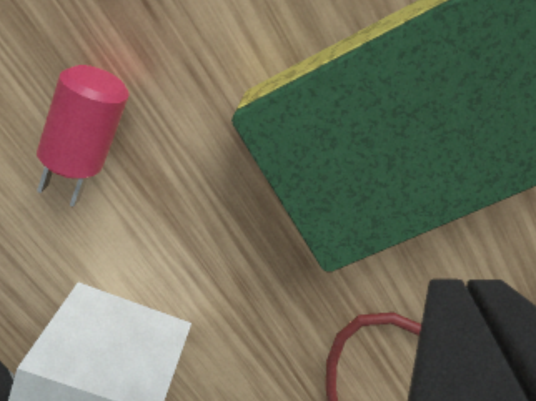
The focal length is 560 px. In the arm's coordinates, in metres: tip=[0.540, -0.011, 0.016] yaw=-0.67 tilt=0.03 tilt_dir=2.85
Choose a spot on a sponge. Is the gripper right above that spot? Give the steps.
Sponge: at (426, 113)
Where the gripper would land: (410, 136)
Offset right in the picture ≈ 0.004 m
Offset up in the picture ≈ 0.007 m
Picture right, in the arm's axes = (cos(yaw), sin(yaw)) = (cos(-0.67), sin(-0.67)) = (0.784, -0.621)
Picture up, in the arm's axes = (-sin(yaw), cos(yaw)) = (0.621, 0.784)
Move = offset right · picture right + offset up · picture up = 0.004 · (0.784, -0.621) + 0.007 · (0.621, 0.784) = (0.007, 0.003) m
New position = tip + move = (0.540, -0.011) + (0.007, 0.003) = (0.547, -0.008) m
Distance to move = √(0.007² + 0.003²) = 0.008 m
Lined up (within 0.02 m)? 0.008 < 0.02, so yes
